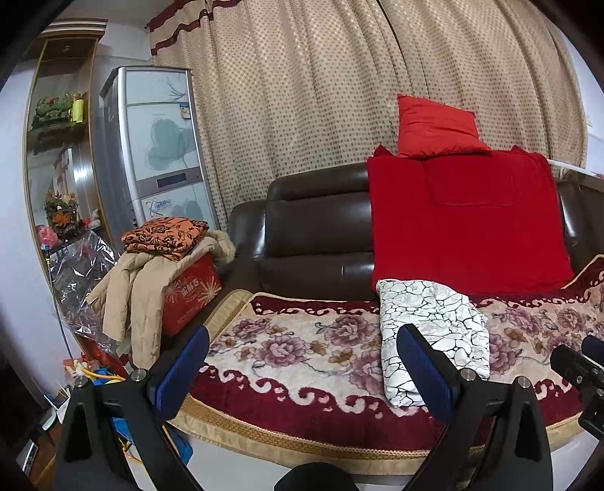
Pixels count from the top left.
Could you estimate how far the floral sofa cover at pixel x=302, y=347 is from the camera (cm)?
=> Approximately 58.7 centimetres.
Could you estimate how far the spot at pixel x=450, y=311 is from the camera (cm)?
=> Approximately 43.4 centimetres.
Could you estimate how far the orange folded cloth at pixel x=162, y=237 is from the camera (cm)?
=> Approximately 61.6 centimetres.
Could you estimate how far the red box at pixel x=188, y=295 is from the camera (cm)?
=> Approximately 69.4 centimetres.
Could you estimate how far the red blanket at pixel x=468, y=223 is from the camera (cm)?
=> Approximately 65.4 centimetres.
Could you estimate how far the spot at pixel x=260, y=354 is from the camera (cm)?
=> Approximately 58.6 centimetres.
